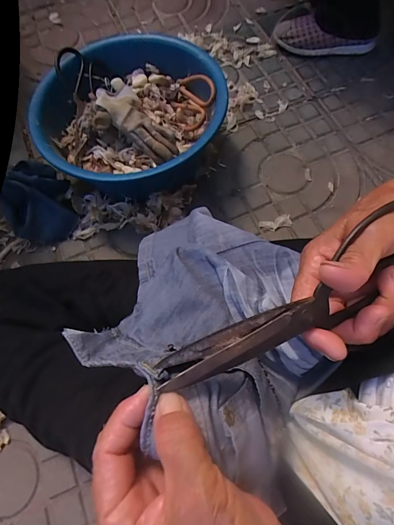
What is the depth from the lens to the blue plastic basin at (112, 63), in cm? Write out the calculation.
Opposite edges: (28, 113), (226, 113)
Actual span across the view: about 37.8 cm
Span in pixels = 226 - 28 = 198 px
Focal length: about 330 px
Distance from the camera = focal length * actual span / span in pixels = 330 * 37.8 / 198 = 63.0 cm
